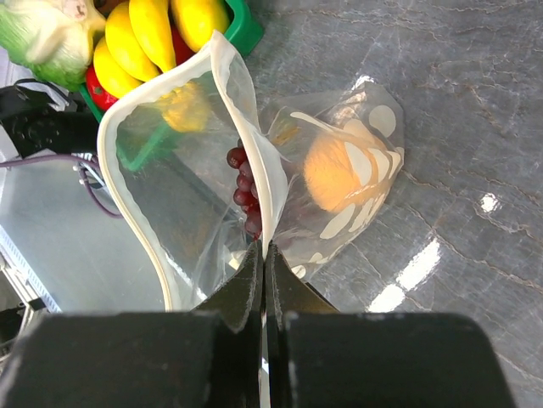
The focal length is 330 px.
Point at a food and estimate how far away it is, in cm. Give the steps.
Location: (197, 17)
Endpoints: (177, 27), (226, 13)
Apparent size = sqrt((226 - 177)^2 + (27 - 13)^2) = 51 px
True size: about 5.1 cm
Distance from the camera = focal length * true size / apparent size = 330 * 5.1 / 51 = 33.0 cm
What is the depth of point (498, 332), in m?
0.300
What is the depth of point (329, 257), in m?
0.361
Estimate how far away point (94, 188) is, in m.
0.576
